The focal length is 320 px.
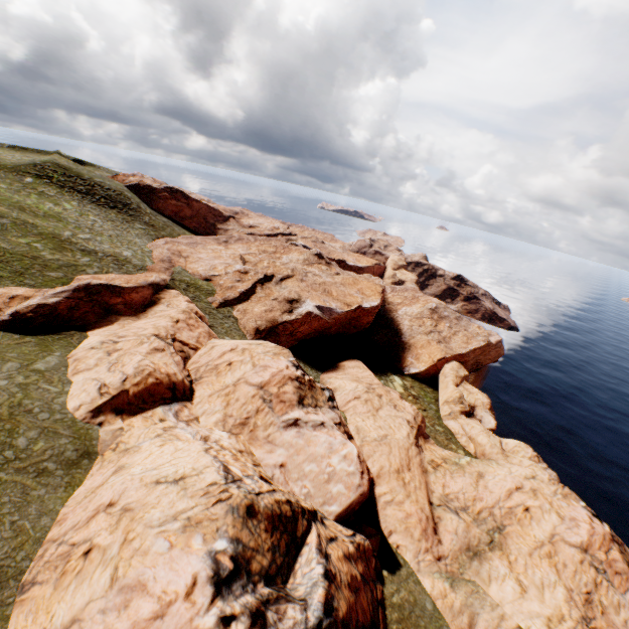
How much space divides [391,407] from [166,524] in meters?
25.8

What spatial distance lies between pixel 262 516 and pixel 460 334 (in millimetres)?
56281

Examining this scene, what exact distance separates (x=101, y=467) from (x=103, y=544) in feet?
20.3

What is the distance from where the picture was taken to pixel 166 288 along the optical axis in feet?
128

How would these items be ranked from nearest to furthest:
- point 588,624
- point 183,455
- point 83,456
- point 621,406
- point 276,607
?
point 276,607, point 183,455, point 83,456, point 588,624, point 621,406

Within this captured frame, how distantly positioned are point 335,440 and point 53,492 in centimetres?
1523

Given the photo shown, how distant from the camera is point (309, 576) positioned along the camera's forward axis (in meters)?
12.4

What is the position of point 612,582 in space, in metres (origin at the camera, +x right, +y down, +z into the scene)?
(19.90, 17.89, 21.41)

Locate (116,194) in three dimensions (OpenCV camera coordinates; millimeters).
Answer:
(-34701, -20926, 56570)

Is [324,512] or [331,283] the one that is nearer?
[324,512]

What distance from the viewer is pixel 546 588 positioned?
20.9 metres

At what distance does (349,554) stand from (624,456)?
55996 mm

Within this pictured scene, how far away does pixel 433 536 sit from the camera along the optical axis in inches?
906

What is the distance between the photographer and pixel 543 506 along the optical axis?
2453cm

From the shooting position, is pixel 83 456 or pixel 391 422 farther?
pixel 391 422

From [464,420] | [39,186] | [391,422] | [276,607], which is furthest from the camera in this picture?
[39,186]

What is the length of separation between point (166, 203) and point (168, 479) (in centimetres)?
6823

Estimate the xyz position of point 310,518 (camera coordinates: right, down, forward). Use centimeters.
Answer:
(-18, 946, 1490)

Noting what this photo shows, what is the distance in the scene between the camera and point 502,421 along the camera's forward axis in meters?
49.3

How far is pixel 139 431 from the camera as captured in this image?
745 inches

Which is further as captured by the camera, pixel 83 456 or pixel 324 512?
pixel 324 512

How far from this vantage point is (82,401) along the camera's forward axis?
1954cm

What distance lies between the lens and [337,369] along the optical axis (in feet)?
133
